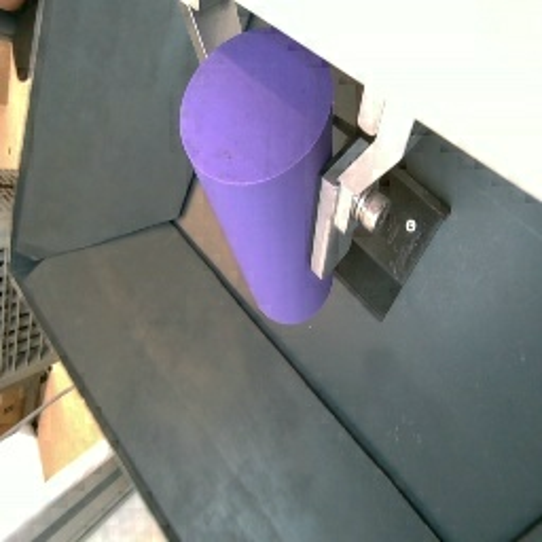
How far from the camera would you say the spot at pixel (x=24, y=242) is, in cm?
47.9 centimeters
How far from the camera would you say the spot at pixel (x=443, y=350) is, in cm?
34.8 centimeters
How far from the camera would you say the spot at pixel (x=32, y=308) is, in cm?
46.0 centimeters
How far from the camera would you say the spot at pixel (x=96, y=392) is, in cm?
42.1 centimeters
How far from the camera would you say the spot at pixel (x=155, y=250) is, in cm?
49.0 centimeters
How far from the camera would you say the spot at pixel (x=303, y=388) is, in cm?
42.0 centimeters
